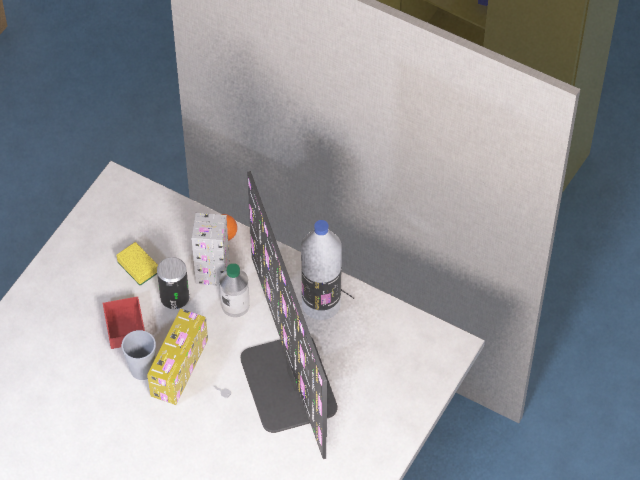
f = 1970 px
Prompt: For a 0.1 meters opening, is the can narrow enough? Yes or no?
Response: Yes

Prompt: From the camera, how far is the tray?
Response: 4.43 meters

